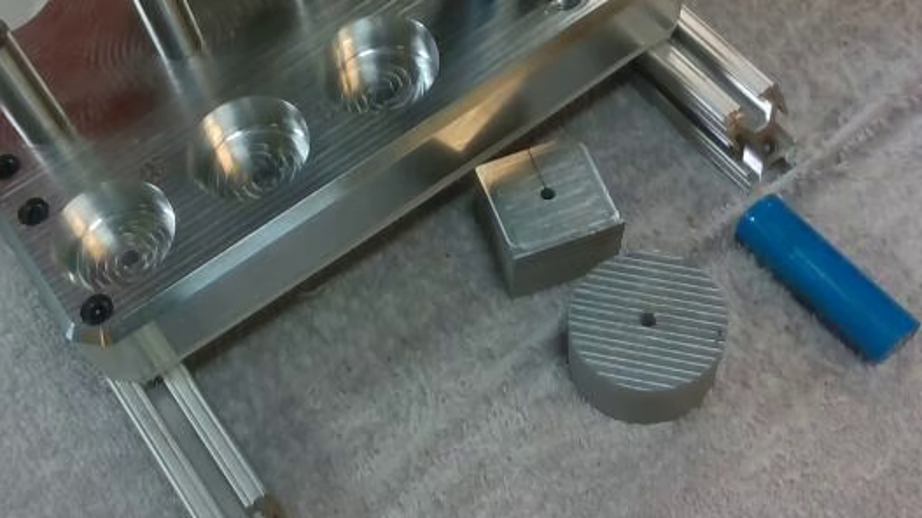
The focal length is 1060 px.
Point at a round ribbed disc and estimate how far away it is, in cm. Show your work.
Location: (648, 314)
Opposite edges: (647, 254), (647, 422)
Size in the image = 422 - 254 = 168 px
Actual size: about 5.4 cm
Depth = focal length * actual size / size in the image = 1060 * 5.4 / 168 = 34.1 cm
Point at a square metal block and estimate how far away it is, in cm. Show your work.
Location: (550, 216)
Opposite edges: (488, 235), (608, 195)
Size in the image = sqrt((608 - 488)^2 + (235 - 195)^2) = 126 px
Actual size: about 4.2 cm
Depth = focal length * actual size / size in the image = 1060 * 4.2 / 126 = 35.3 cm
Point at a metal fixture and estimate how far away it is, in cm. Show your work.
Location: (709, 90)
Opposite edges: (664, 42), (786, 165)
Size in the image = sqrt((786 - 664)^2 + (165 - 42)^2) = 173 px
Actual size: about 6.2 cm
Depth = focal length * actual size / size in the image = 1060 * 6.2 / 173 = 38.0 cm
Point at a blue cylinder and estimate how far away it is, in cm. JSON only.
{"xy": [849, 303], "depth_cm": 34.3}
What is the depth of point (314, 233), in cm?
34.9
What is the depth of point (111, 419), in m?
0.377
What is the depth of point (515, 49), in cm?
35.1
